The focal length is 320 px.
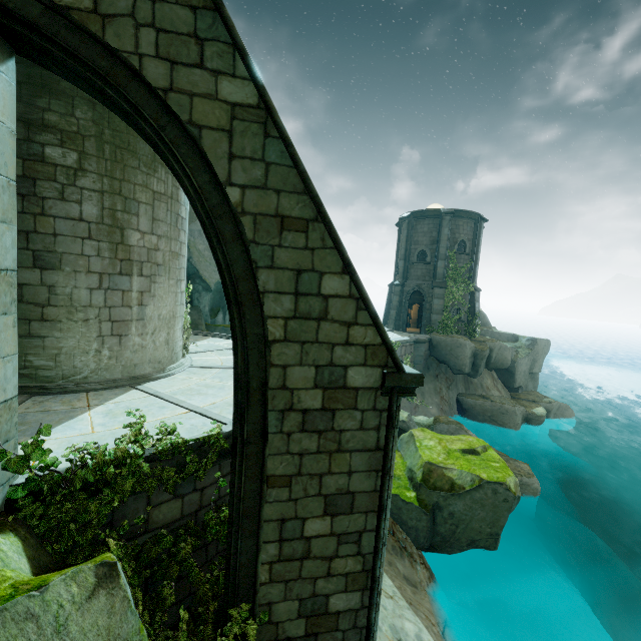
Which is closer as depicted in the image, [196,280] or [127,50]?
[127,50]

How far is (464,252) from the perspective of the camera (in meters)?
25.1

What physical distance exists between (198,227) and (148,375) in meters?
11.8

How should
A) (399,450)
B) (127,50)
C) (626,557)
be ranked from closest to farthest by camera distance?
(127,50) → (399,450) → (626,557)

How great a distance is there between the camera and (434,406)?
2197 centimetres

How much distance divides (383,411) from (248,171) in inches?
137

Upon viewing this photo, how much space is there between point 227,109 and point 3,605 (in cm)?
519

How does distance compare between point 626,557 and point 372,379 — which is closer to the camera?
point 372,379

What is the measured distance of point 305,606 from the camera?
4.46 m

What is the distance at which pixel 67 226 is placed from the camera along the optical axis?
7.30 m

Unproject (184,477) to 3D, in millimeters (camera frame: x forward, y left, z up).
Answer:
(5098, 2159, -2493)

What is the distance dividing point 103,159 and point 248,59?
19.5 feet

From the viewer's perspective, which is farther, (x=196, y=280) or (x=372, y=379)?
(x=196, y=280)

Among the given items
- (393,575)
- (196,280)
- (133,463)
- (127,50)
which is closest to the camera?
(127,50)

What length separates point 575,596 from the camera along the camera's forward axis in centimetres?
1028

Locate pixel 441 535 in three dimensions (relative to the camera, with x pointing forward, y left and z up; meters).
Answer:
(9.48, -3.57, -6.36)

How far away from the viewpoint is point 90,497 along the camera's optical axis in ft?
14.0

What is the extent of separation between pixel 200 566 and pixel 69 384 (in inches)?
201

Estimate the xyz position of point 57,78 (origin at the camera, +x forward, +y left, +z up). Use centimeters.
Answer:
(692, 568, 522)

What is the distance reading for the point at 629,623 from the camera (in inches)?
526

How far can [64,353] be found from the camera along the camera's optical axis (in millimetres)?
7539

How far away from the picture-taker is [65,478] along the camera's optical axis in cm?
403

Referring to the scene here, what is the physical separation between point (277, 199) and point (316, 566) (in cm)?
490
